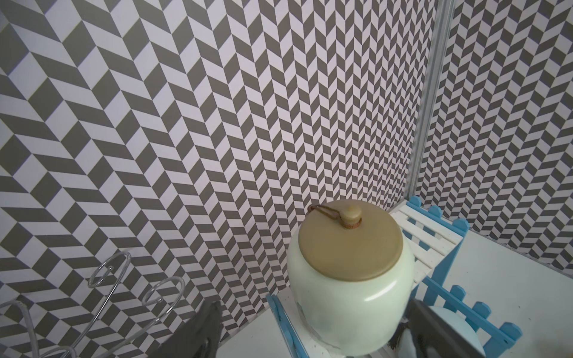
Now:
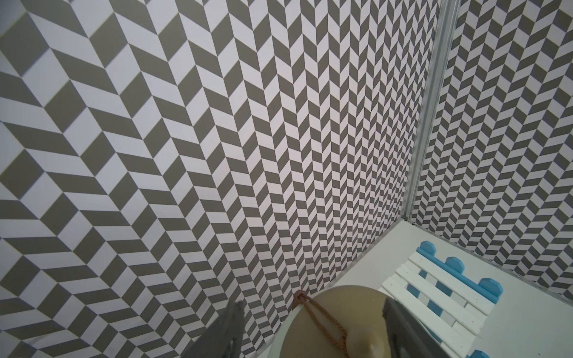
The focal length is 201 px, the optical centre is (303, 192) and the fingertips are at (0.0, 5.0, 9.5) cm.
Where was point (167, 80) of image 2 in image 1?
[179, 70]
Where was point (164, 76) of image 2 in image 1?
[176, 66]
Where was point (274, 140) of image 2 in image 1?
[268, 122]
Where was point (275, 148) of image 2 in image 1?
[269, 129]
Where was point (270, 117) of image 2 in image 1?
[264, 102]
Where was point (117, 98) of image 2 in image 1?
[141, 83]
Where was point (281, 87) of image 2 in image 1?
[273, 76]
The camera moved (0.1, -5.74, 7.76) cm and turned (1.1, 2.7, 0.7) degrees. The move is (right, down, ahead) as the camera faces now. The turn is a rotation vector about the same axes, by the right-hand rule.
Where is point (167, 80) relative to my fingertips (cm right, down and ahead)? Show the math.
In image 1: (179, 70)
Lens distortion: small
Without the rotation = (179, 70) rotated by (-1.1, -2.7, -0.7) degrees = (166, 73)
Disparity in y = 73 - 80 = -7 px, too small to triangulate
Estimated depth ≈ 19.3 cm
Right of the camera ≈ -13.2 cm
Down from the camera ≈ -10.1 cm
Offset = (right, down, depth) - fingertips = (-13.2, -10.1, 19.3) - (0.0, 5.0, 9.5) = (-13.2, -15.1, 9.8) cm
Would the fingertips close on that exact spot? no
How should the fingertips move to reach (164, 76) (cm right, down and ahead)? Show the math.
In image 1: (176, 66)
Lens distortion: small
Without the rotation = (176, 66) rotated by (-1.1, -2.7, -0.7) degrees = (162, 69)
Disparity in y = 69 - 76 = -7 px, too small to triangulate
Estimated depth ≈ 19.0 cm
Right of the camera ≈ -13.3 cm
Down from the camera ≈ -10.3 cm
Offset = (right, down, depth) - fingertips = (-13.3, -10.3, 19.0) - (0.0, 5.0, 9.5) = (-13.3, -15.3, 9.5) cm
Would the fingertips close on that exact spot? no
